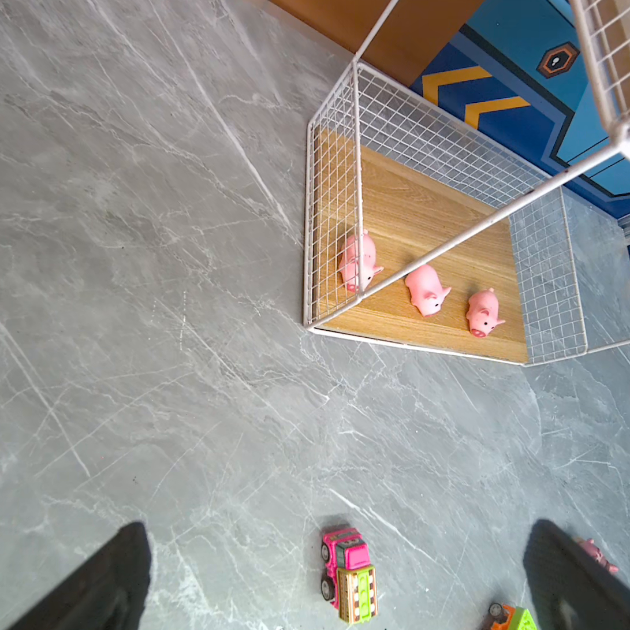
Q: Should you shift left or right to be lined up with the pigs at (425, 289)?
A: Right for the pigs at (425, 289).
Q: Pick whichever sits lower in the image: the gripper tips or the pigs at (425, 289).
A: The gripper tips are lower in the image.
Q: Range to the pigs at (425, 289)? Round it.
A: The camera is 37cm from the pigs at (425, 289).
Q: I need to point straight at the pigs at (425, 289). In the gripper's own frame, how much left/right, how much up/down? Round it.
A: You'd move 8cm right and 5cm down.
